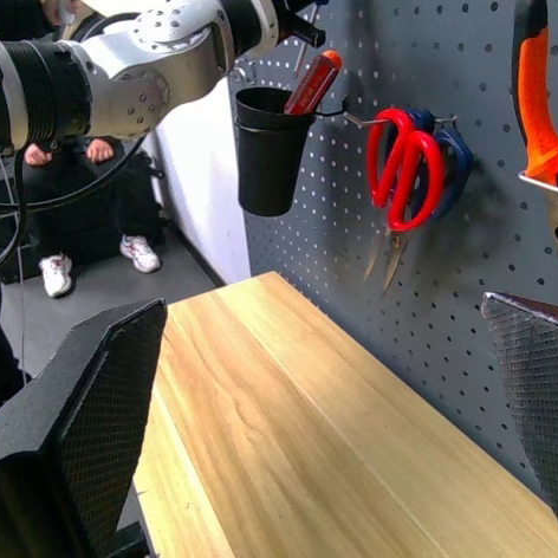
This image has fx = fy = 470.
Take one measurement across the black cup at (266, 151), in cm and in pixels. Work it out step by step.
True span ≈ 6.4 cm
Endpoints: (238, 151), (301, 153)
Span in the image = √((301 − 238)² + (153 − 151)²) = 63 px
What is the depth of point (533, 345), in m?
0.084
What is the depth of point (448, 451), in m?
0.431
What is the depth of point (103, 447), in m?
0.069
